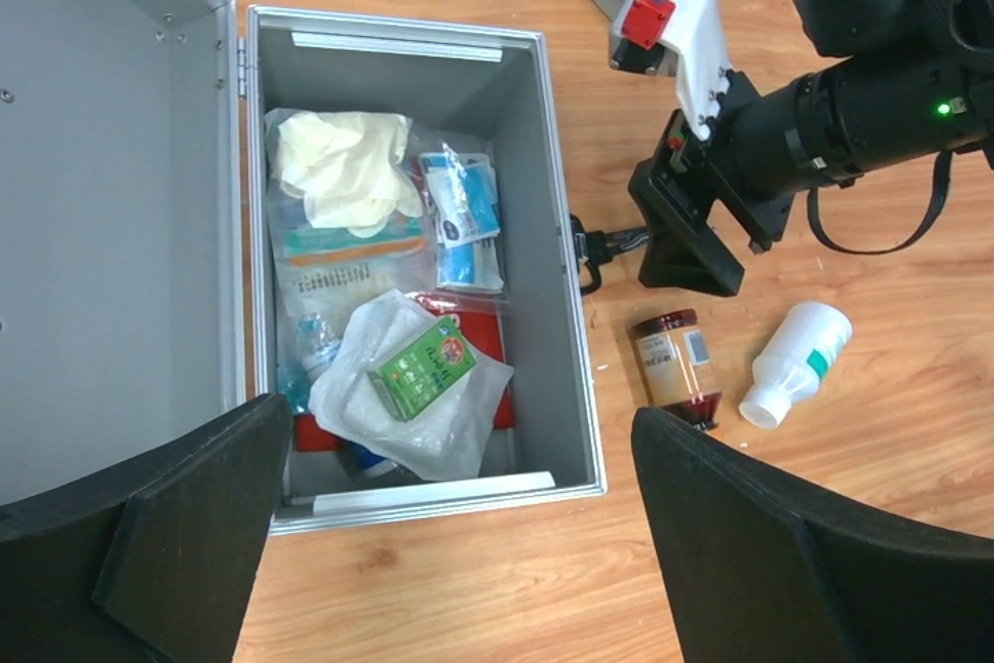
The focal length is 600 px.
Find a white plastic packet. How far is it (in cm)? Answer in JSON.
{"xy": [435, 442], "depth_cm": 33.3}
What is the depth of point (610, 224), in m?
0.46
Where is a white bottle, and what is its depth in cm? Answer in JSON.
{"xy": [797, 358], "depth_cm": 42.1}
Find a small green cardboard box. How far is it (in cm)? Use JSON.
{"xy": [414, 373], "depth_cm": 32.3}
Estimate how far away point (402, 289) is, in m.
0.37
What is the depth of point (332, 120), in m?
0.35
